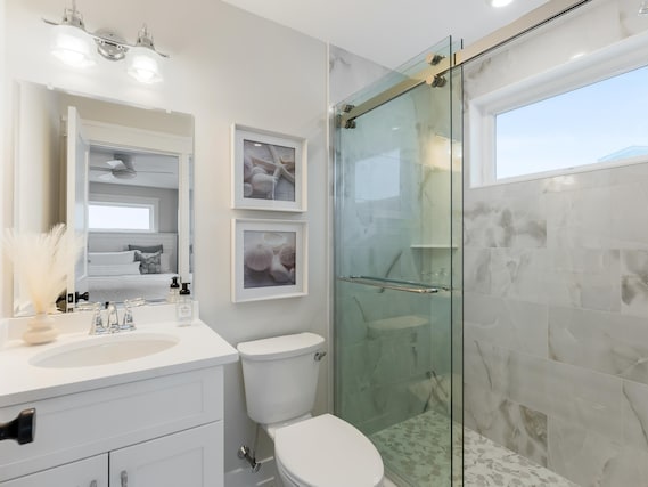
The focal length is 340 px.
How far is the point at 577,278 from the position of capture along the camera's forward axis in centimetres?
171

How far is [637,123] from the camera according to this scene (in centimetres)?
157

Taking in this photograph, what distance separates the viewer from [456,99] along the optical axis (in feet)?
4.57

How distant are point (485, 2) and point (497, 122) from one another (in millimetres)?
765

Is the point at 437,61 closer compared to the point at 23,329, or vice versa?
the point at 23,329

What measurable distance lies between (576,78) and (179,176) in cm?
207

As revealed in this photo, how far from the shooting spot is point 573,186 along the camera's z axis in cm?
172

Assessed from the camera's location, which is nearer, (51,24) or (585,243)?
(51,24)

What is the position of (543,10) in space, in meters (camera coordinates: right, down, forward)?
(1.00, -1.06, 1.55)

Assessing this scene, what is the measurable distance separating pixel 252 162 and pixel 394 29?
1.07 meters

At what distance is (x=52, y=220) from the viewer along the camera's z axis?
1.27m

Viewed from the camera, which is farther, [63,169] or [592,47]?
[592,47]

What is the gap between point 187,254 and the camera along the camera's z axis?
153cm

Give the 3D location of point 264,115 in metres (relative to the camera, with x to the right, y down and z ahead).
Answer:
(-0.31, -0.67, 1.75)

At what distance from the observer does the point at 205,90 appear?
1581mm

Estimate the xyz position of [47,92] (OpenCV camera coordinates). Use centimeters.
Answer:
(-106, -58, 127)

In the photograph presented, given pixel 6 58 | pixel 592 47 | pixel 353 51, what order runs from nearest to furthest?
pixel 6 58 < pixel 592 47 < pixel 353 51

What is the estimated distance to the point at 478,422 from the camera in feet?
7.08

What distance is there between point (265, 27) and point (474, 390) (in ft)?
8.13

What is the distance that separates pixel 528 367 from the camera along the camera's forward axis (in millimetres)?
1904

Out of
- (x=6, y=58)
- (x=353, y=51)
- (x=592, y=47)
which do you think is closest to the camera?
(x=6, y=58)

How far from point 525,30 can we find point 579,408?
1860 mm

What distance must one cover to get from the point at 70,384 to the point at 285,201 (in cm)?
119
